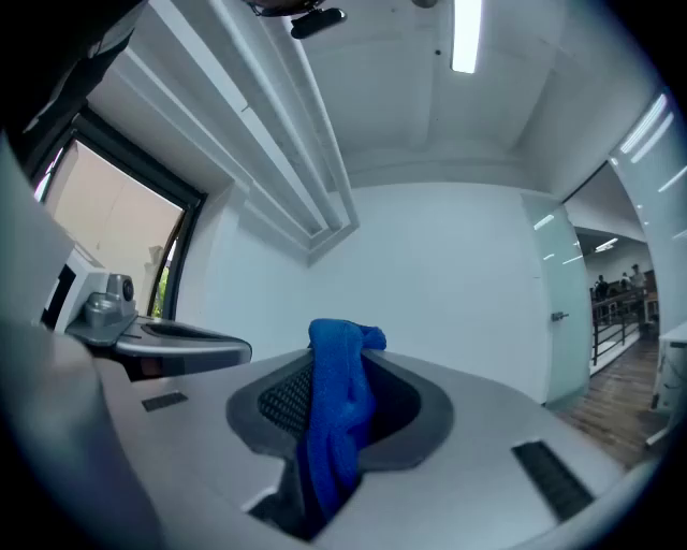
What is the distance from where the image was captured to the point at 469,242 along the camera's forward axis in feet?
4.21

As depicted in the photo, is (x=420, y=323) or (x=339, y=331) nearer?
(x=339, y=331)

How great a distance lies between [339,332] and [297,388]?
0.04m

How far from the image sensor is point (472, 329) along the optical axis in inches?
42.99

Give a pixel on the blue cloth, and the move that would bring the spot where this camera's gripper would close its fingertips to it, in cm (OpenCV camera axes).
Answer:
[340,401], offset (0.5, 1.4, -3.5)

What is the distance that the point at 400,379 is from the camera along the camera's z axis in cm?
6.7

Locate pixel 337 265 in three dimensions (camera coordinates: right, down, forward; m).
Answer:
(-0.063, -0.062, 1.559)

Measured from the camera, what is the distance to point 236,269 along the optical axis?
81.1 cm

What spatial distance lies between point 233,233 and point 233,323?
481 mm

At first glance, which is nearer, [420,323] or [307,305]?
[420,323]

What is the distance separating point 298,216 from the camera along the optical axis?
4.920ft

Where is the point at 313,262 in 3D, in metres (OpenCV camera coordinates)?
(-0.309, -0.099, 1.645)

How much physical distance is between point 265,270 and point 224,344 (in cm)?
103.3

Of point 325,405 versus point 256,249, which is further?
point 256,249

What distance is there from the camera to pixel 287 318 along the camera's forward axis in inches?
48.74

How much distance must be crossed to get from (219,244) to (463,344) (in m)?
1.78

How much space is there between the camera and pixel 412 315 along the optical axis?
1.25m

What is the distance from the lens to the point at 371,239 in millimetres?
1543
